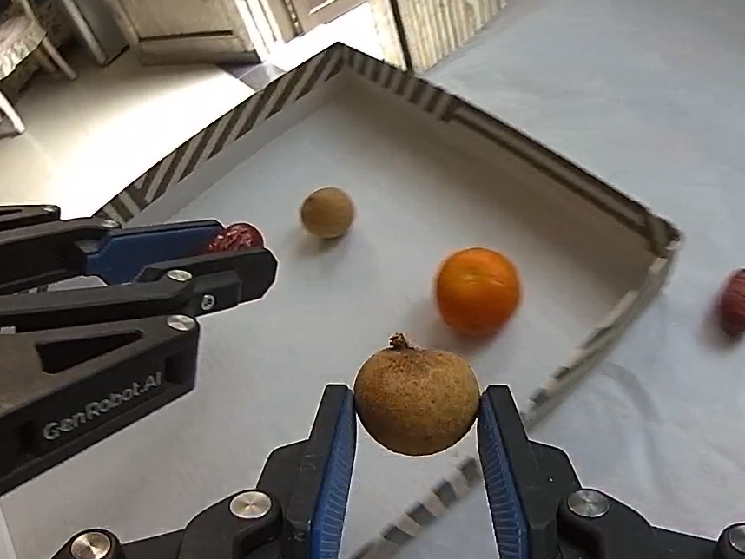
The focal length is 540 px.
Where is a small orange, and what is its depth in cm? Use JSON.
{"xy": [477, 283], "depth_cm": 19.4}
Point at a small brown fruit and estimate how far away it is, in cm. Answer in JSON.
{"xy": [418, 397], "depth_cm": 11.0}
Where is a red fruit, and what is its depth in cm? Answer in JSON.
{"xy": [741, 295], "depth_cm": 18.2}
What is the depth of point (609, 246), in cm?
21.3
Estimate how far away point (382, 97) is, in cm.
29.2
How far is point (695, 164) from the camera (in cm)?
23.9
